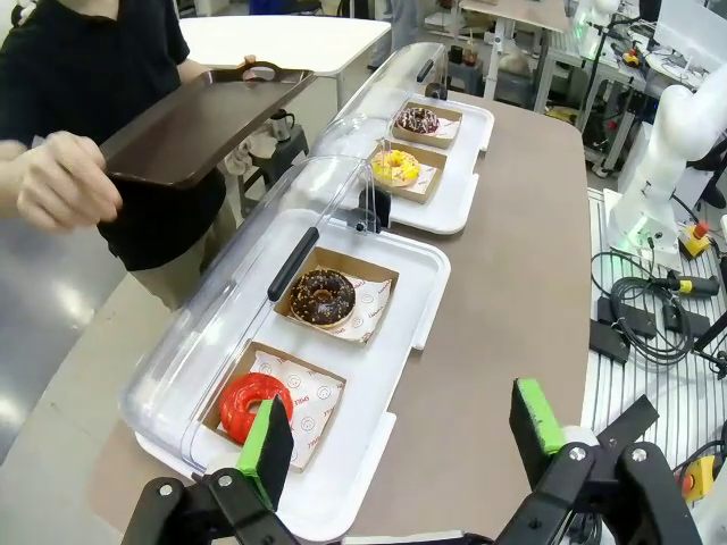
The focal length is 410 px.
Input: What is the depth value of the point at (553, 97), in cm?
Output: 254.5 centimetres
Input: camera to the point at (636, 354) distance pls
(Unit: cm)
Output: 70.0 centimetres
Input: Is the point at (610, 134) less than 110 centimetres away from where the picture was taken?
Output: no
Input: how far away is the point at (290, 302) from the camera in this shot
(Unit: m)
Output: 0.573 metres
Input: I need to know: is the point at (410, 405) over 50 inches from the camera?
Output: no
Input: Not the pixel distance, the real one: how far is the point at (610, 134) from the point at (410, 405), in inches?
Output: 101.4 inches
